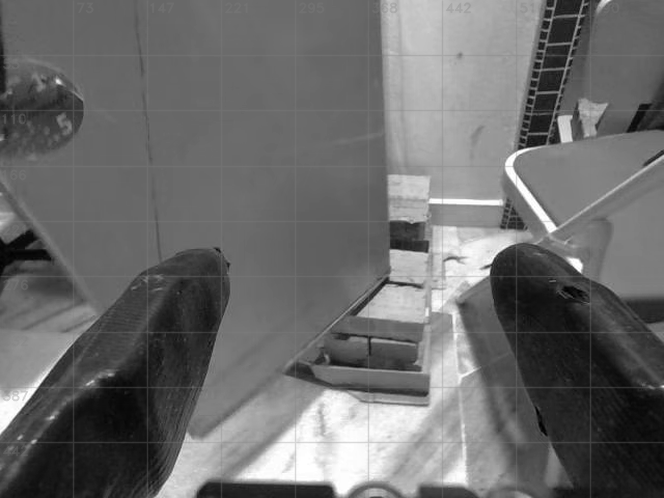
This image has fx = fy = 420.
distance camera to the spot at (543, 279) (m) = 0.08
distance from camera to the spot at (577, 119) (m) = 0.96
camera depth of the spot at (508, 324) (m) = 0.09
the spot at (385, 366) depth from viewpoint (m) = 0.87
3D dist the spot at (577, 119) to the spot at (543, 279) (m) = 1.06
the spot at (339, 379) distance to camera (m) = 0.88
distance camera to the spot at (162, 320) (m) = 0.07
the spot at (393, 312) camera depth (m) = 0.80
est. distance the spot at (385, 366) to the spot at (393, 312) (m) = 0.14
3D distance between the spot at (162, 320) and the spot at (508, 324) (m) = 0.07
